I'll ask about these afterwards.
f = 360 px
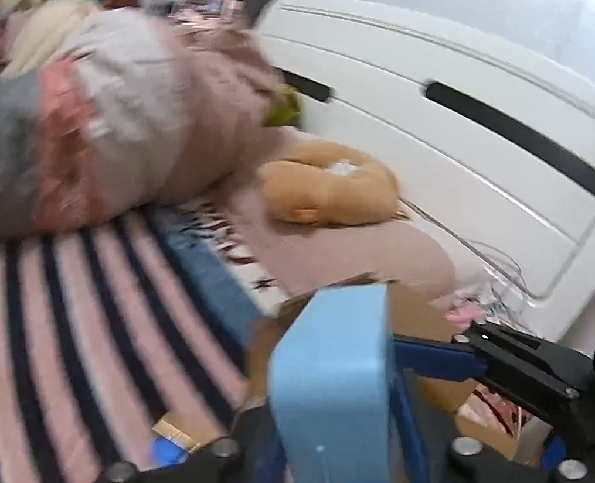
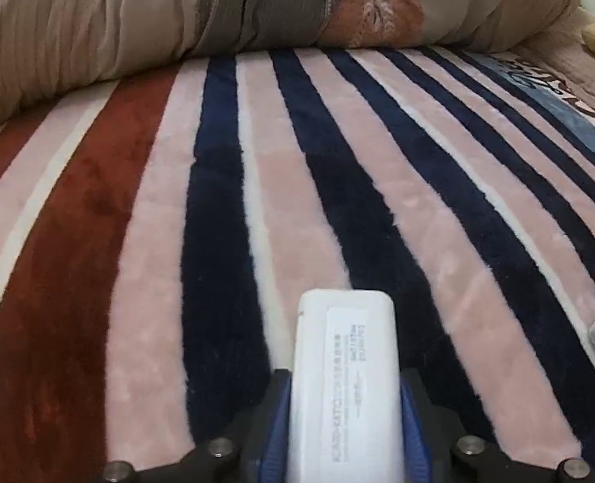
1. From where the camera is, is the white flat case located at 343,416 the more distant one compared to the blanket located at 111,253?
no
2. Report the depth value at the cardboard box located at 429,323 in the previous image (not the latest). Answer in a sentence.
Relative to the camera, the cardboard box located at 429,323 in the previous image (not the latest) sits at a depth of 0.353m.
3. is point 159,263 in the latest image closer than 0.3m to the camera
yes
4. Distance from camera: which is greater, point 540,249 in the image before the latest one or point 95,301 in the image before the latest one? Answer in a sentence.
When point 540,249 in the image before the latest one and point 95,301 in the image before the latest one are compared by camera distance, the farther is point 540,249 in the image before the latest one.
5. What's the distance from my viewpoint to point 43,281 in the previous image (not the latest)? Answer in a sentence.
The image puts point 43,281 in the previous image (not the latest) at a depth of 0.423m.
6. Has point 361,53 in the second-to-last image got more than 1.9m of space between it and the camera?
no
